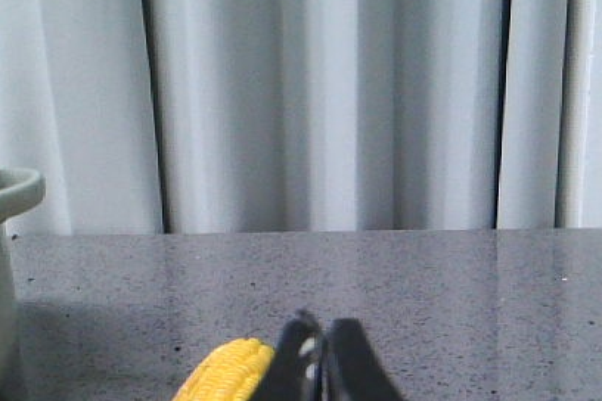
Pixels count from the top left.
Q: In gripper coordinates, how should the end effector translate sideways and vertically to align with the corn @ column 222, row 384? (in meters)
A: left 0.040 m / down 0.110 m
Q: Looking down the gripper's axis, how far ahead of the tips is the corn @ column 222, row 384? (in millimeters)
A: approx. 143 mm
